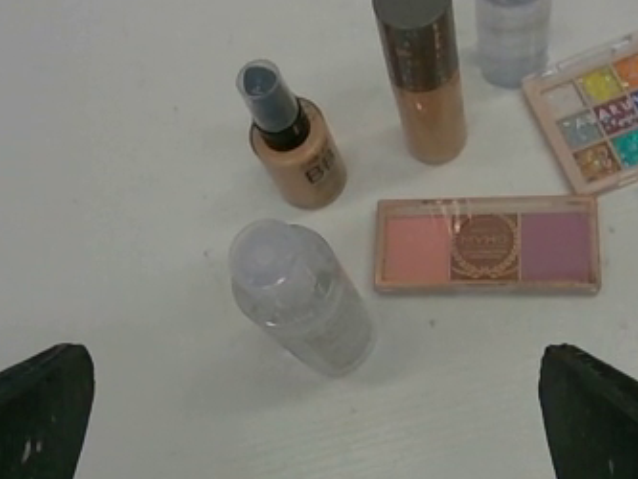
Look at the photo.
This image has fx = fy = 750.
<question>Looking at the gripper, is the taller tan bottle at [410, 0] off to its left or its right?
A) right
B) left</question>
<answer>A</answer>
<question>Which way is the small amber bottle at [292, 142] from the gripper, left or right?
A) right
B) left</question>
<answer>B</answer>
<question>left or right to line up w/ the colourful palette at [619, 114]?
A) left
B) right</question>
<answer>B</answer>
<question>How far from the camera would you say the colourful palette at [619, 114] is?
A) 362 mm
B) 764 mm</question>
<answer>A</answer>
